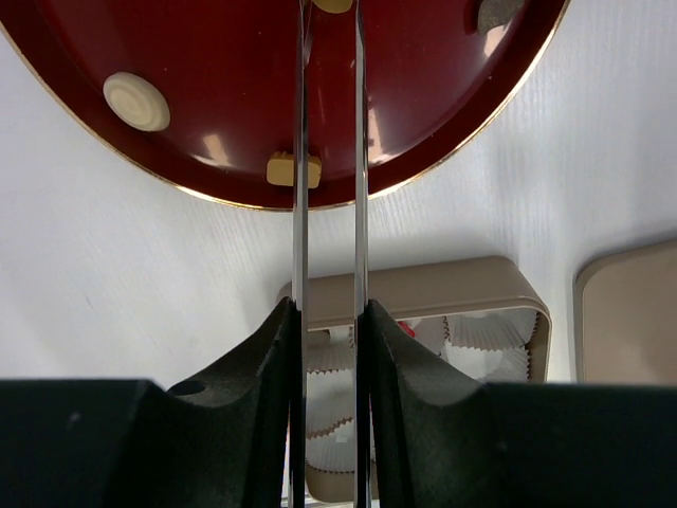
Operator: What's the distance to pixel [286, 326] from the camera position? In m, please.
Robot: It's about 0.116 meters away.
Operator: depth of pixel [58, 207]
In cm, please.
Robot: The depth is 28.5 centimeters.
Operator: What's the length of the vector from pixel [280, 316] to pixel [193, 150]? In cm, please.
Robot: approx 17.9 centimeters
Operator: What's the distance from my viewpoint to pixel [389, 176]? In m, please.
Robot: 0.254 meters, roughly.
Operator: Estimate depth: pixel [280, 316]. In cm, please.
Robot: Depth: 12.3 centimeters.
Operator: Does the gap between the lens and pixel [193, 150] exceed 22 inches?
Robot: no
